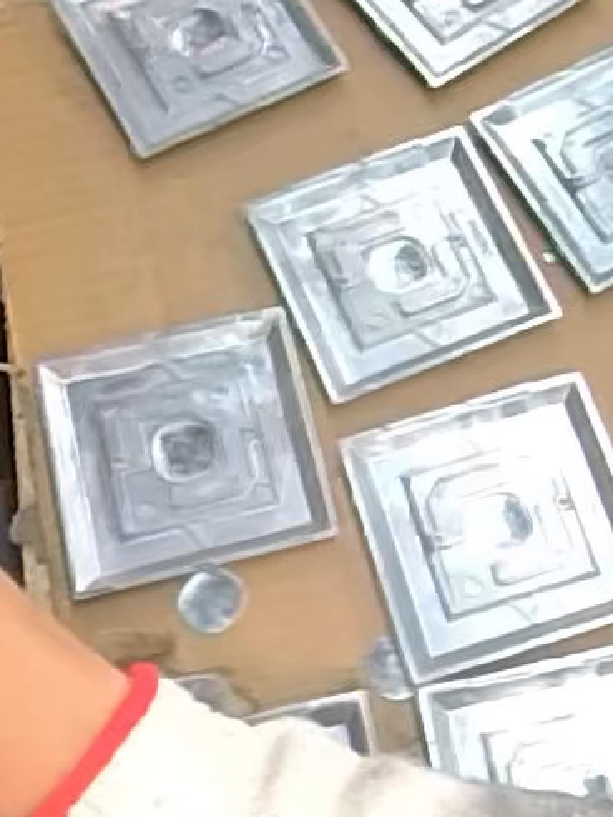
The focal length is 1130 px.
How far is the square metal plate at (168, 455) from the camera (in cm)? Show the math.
Opposite edges: (51, 490), (315, 426)
Real span ≈ 9.6 cm
Span in the image = sqrt((315 - 51)^2 + (490 - 426)^2) = 272 px
Depth = focal length * real span / span in the image = 1130 * 9.6 / 272 = 39.9 cm
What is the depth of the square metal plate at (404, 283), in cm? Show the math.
Opposite edges: (285, 307), (513, 217)
Real span ≈ 9.3 cm
Span in the image = sqrt((513 - 285)^2 + (307 - 217)^2) = 245 px
Depth = focal length * real span / span in the image = 1130 * 9.3 / 245 = 42.9 cm
